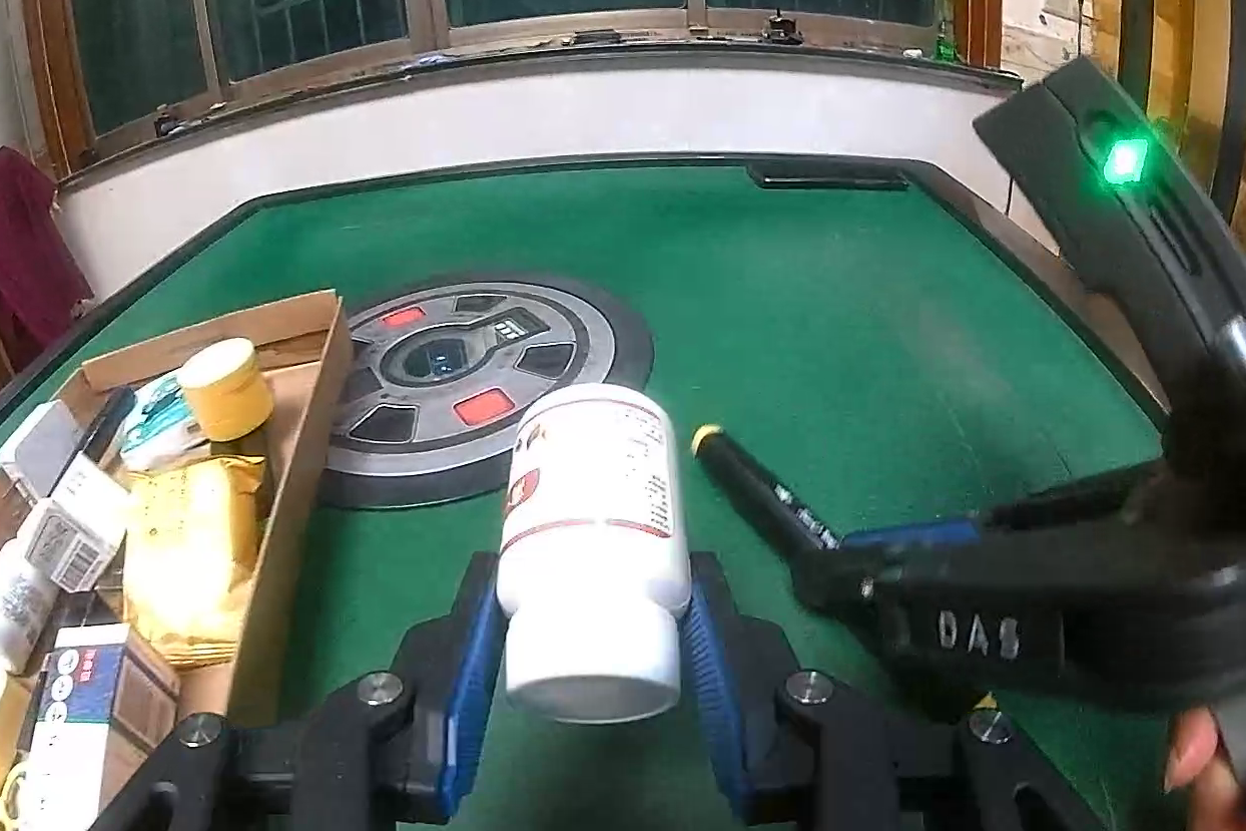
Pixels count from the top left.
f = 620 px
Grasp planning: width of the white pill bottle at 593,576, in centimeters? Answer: 3.3 centimeters
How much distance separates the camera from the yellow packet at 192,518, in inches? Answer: 7.0 inches
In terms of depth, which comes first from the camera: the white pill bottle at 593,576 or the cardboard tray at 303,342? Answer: The white pill bottle
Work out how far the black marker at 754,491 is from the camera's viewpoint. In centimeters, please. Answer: 20.4 centimeters
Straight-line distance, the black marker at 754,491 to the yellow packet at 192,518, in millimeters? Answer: 196 millimeters
